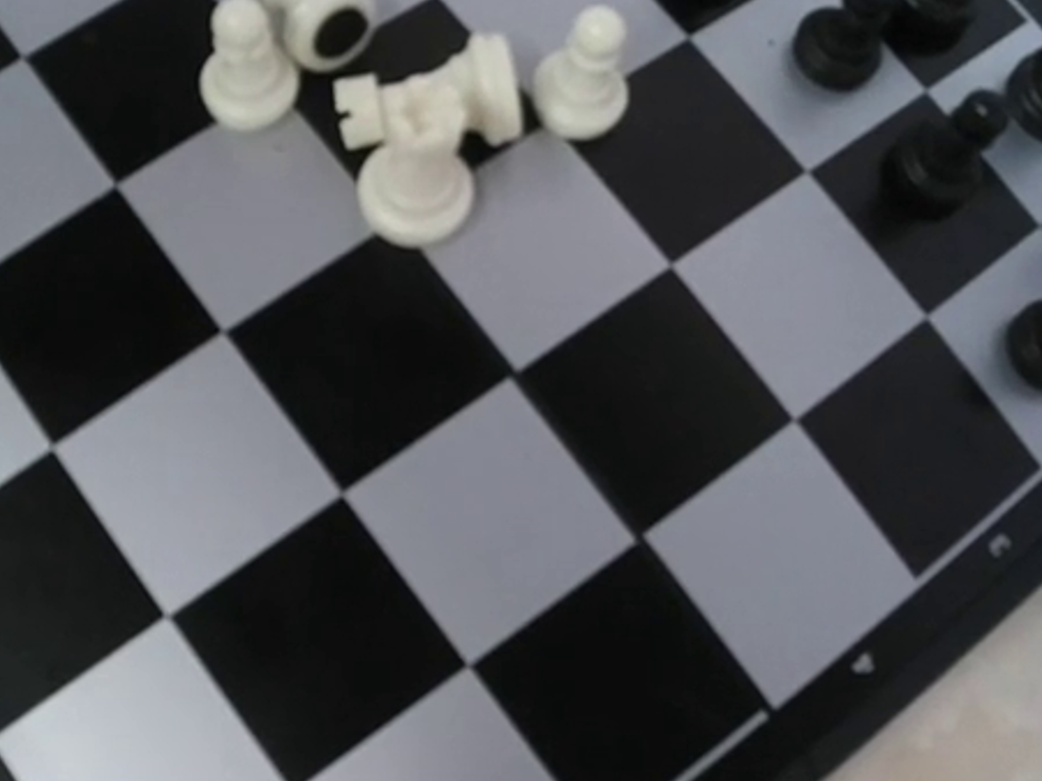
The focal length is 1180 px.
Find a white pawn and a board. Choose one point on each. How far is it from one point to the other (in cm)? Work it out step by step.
White pawn: pixel (583, 95), depth ≈ 18.1 cm
Board: pixel (407, 604), depth ≈ 17.2 cm
Offset in the image plane ≈ 8.5 cm
Depth offset = 18.1 - 17.2 = 0.9 cm
Straight-line distance = sqrt(offset in the image plane^2 + depth offset^2) = sqrt(8.5^2 + 0.9^2) = 8.5 cm
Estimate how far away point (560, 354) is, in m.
0.18
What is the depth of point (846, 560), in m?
0.17
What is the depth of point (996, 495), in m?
0.18
